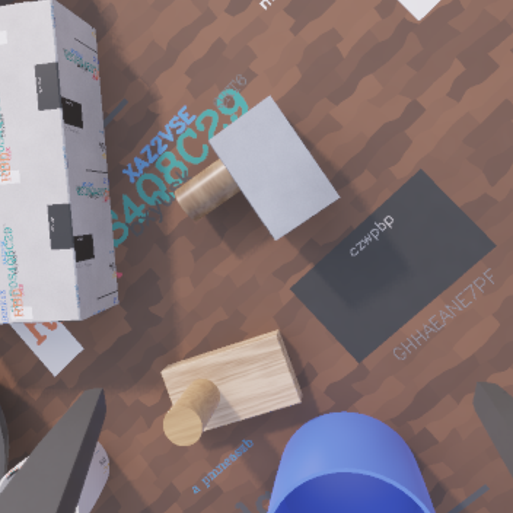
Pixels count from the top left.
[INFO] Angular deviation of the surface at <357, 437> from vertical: 1 degree
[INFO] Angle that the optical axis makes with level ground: 80 degrees
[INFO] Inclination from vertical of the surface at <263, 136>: 90 degrees
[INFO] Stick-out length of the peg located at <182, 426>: 4.3 centimeters
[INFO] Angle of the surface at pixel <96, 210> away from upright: 0 degrees
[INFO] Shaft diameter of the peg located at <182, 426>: 2.1 centimeters
